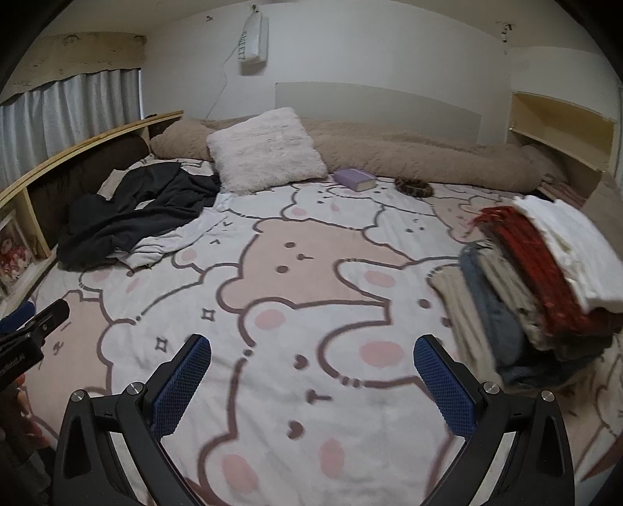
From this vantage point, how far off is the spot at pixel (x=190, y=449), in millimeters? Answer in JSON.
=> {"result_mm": 193}
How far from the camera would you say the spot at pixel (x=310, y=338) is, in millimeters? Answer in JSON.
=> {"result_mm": 334}
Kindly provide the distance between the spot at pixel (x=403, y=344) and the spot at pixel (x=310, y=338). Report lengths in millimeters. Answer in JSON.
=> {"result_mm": 137}
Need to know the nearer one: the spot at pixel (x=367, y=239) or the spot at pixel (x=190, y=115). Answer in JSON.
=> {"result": "spot at pixel (x=367, y=239)"}
